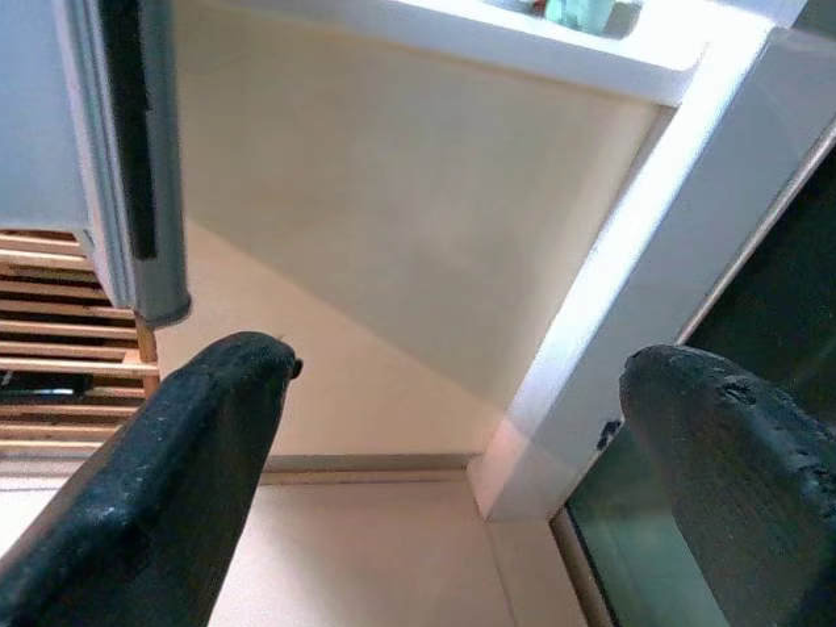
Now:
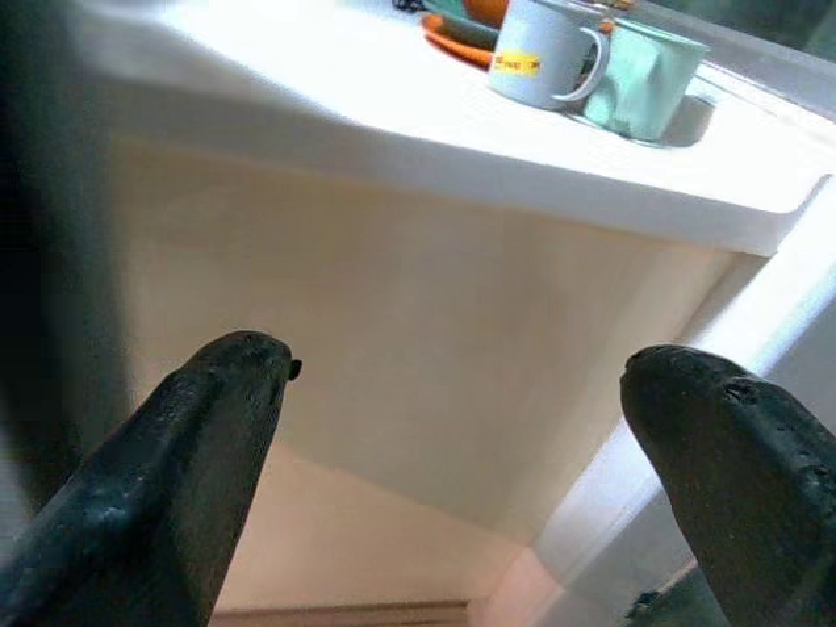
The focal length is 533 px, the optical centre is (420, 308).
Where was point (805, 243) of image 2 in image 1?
[697, 92]
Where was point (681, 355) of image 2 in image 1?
on the gripper
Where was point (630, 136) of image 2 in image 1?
[579, 28]
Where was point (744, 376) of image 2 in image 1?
on the gripper
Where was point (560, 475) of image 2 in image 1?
[536, 319]
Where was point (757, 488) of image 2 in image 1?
on the gripper
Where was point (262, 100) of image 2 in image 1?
out of view
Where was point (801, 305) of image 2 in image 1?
[696, 135]
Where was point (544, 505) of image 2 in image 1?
[525, 351]
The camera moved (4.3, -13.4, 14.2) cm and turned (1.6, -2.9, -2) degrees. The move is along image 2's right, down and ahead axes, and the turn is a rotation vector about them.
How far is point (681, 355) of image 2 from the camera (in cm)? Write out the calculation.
Match in image 1: it moves with the camera, so can't triangulate
Estimated depth: about 8.8 cm
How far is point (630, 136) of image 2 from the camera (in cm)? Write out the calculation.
Match in image 1: (579, 28)
Lens distortion: small
With the camera's turn undone = (579, 28) rotated by (-1.6, 2.9, 2) degrees = (616, 48)
Parallax in y = 48 - 136 = -88 px
Pixels from centre = 48 - 308 = -260 px
Depth = (focal length * move down - pixels from centre * move ahead) / parallax = (533 * (-13.4) - (-260) * 14.2) / (-88) = (-7142.2 - (-3692)) / (-88) = -3450.2 / (-88) = 39.2 cm
